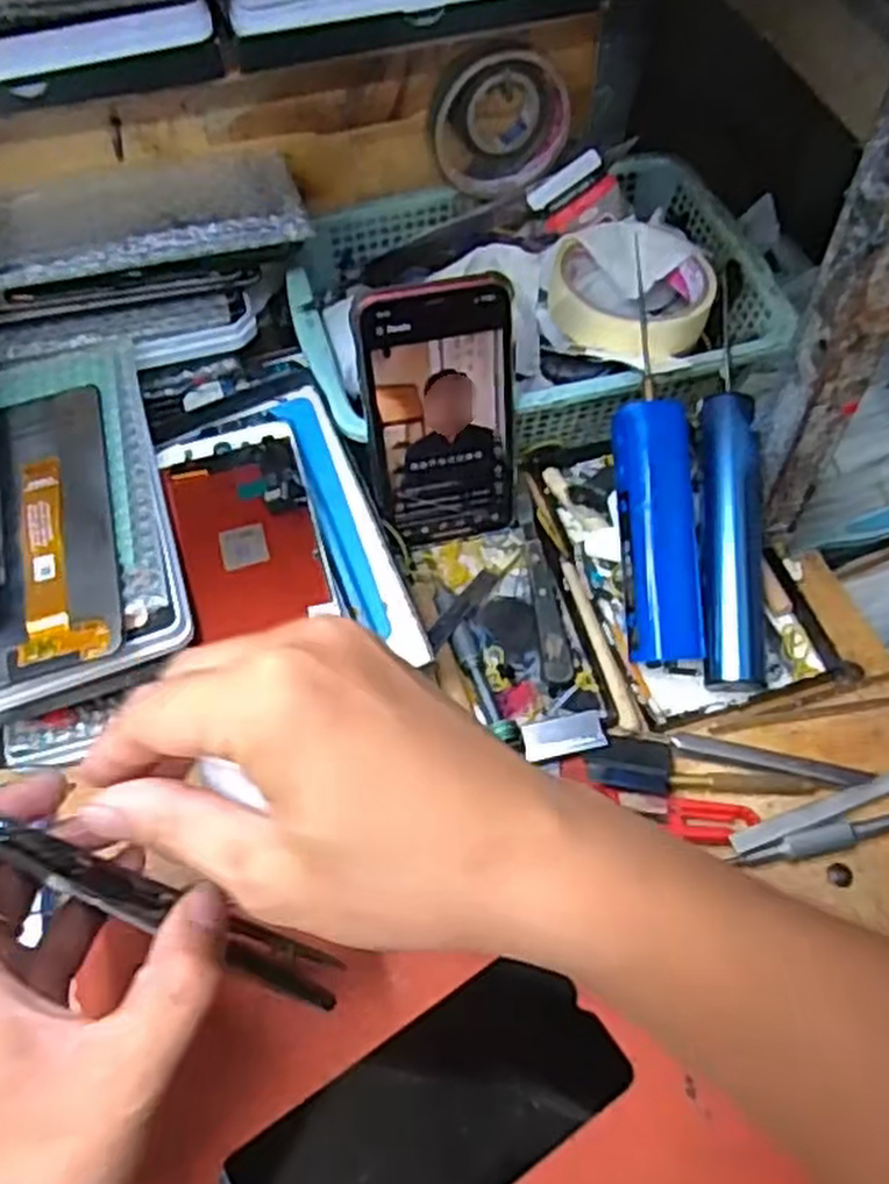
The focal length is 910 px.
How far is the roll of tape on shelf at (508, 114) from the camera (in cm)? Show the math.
Edge pixels: (497, 48), (497, 198)
True size ≈ 8.9 cm
Apparent size = 198 - 48 = 150 px
Depth = focal length · true size / apparent size = 910 · 8.9 / 150 = 54.0 cm
